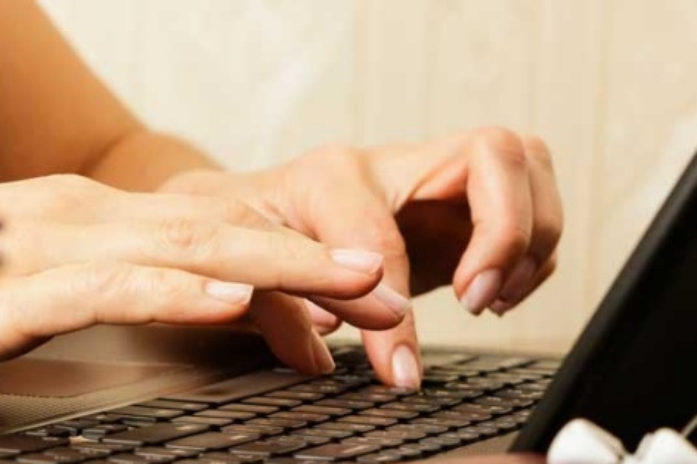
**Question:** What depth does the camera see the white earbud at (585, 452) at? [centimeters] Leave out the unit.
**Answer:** 58.8

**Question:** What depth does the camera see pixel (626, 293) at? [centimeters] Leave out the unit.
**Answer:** 63.4

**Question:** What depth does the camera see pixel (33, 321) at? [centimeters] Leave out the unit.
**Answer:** 85.6

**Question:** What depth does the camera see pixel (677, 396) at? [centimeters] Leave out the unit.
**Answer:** 65.0

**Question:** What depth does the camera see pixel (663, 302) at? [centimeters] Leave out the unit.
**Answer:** 63.3

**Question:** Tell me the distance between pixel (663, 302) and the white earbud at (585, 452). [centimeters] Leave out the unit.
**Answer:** 6.1

